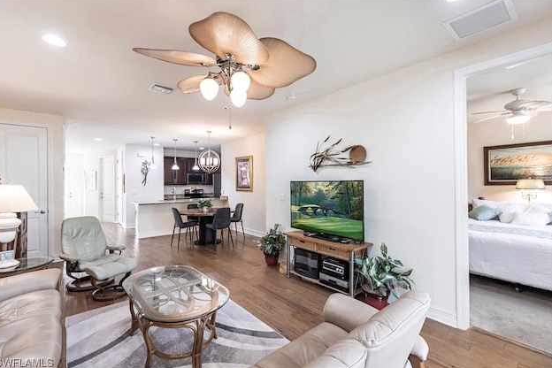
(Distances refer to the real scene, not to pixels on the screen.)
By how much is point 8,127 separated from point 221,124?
3575 millimetres

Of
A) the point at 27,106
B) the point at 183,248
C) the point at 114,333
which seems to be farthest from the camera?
the point at 183,248

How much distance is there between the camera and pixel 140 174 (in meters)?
8.09

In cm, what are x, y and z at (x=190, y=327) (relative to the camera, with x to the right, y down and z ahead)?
(-63, 107, 182)

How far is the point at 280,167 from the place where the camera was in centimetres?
440

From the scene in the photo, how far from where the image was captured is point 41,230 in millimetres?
4431

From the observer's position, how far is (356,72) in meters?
2.86

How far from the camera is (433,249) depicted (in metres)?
2.57

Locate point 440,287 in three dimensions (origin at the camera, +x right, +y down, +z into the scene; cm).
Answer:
(169, 106, 252)

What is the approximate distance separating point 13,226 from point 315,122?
378 centimetres

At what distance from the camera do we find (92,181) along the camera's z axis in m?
9.44

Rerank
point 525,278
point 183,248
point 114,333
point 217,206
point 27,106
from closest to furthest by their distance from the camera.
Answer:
point 114,333, point 525,278, point 27,106, point 183,248, point 217,206

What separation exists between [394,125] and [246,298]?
108 inches

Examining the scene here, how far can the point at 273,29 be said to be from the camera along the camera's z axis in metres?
2.04

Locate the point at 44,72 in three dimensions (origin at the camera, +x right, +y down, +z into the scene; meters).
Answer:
(-2.61, -1.26, 2.76)

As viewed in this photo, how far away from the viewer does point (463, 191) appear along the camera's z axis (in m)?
2.39

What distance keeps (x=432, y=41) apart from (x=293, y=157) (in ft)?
7.84

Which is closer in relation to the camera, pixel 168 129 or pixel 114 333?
pixel 114 333

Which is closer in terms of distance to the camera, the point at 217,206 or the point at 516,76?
the point at 516,76

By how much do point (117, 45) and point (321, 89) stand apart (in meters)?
2.39

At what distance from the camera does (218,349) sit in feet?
6.83

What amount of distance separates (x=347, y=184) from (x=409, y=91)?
1.24 meters
